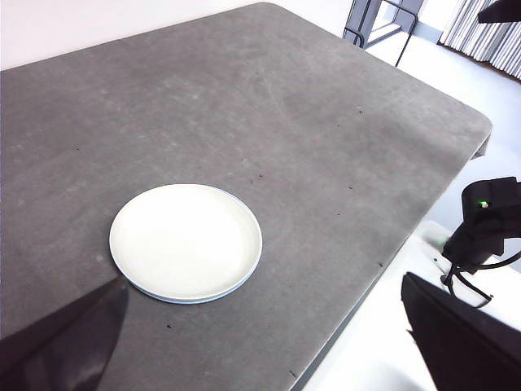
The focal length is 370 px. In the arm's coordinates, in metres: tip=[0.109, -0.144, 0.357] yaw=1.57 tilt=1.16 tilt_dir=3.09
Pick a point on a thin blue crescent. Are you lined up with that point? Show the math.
Thin blue crescent: at (244, 280)
Spot straight below the gripper: below the image
Offset right in the image ≈ 0.010 m
Offset up in the image ≈ 0.214 m
Image right, in the arm's axes = (cos(yaw), sin(yaw)) = (cos(1.57), sin(1.57)) = (0.001, 1.000)
Image up, in the arm's axes = (-sin(yaw), cos(yaw)) = (-1.000, 0.001)
Move = offset right * image right + offset up * image up = 0.010 * (0.001, 1.000) + 0.214 * (-1.000, 0.001) = (-0.214, 0.010) m
Target = tip + move = (0.109, -0.144) + (-0.214, 0.010) = (-0.105, -0.134) m
Distance to move = sqrt((-0.214)^2 + 0.010^2) = 0.214 m
Lined up (within 0.02 m)? 0.214 >= 0.02, so no
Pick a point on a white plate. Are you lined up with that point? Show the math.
White plate: at (185, 241)
Spot straight below the gripper: below the image
Offset right in the image ≈ -0.079 m
Offset up in the image ≈ 0.270 m
Image right, in the arm's axes = (cos(yaw), sin(yaw)) = (cos(1.57), sin(1.57)) = (0.001, 1.000)
Image up, in the arm's axes = (-sin(yaw), cos(yaw)) = (-1.000, 0.001)
Move = offset right * image right + offset up * image up = -0.079 * (0.001, 1.000) + 0.270 * (-1.000, 0.001) = (-0.270, -0.079) m
Target = tip + move = (0.109, -0.144) + (-0.270, -0.079) = (-0.161, -0.223) m
Distance to move = sqrt((-0.270)^2 + (-0.079)^2) = 0.281 m
Lined up (within 0.02 m)? 0.281 >= 0.02, so no
